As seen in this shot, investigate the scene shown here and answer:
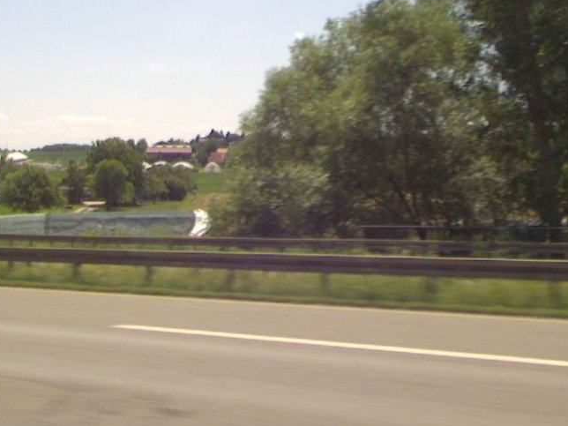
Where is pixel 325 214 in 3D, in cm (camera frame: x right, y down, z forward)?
(157, 6, 3438)

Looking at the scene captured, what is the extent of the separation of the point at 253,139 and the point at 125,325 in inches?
1096

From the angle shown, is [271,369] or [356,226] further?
[356,226]

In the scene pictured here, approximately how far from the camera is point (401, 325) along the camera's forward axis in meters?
12.2

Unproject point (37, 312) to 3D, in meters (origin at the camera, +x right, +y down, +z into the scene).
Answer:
(-3.88, 1.50, 13.39)

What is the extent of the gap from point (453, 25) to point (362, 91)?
832cm

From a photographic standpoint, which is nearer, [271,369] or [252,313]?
[271,369]

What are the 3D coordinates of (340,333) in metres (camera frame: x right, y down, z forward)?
(0.70, 1.49, 11.12)

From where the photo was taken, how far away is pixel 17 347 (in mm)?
9677

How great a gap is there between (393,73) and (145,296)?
23654 mm

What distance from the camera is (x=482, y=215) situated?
131 ft

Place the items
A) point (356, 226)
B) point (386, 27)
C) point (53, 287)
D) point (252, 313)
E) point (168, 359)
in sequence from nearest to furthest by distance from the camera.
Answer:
point (168, 359)
point (252, 313)
point (53, 287)
point (356, 226)
point (386, 27)

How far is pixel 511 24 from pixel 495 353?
113 feet

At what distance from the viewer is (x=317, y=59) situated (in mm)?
43228

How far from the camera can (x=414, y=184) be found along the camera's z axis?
43.4 metres

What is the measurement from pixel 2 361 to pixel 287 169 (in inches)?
1022

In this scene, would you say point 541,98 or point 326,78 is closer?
point 541,98

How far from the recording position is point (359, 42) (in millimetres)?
43086

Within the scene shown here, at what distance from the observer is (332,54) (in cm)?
4312

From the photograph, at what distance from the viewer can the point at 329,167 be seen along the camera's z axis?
3610 cm

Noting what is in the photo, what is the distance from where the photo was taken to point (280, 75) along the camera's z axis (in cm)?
3849

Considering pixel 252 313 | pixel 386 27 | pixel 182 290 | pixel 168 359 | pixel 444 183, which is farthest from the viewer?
pixel 386 27

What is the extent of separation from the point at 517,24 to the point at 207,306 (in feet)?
101
